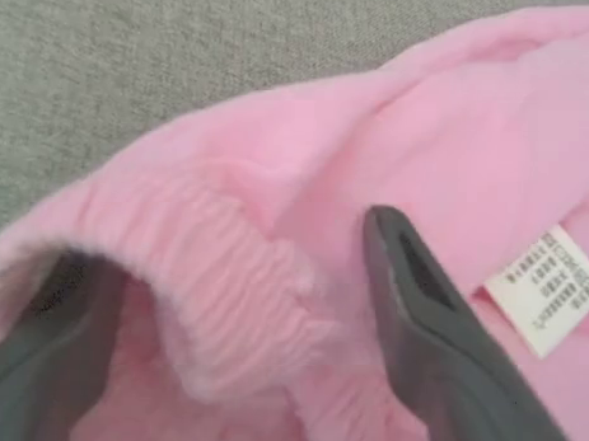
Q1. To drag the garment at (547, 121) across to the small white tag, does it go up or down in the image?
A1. down

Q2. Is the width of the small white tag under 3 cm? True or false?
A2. True.

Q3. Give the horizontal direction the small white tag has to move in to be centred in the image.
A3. left

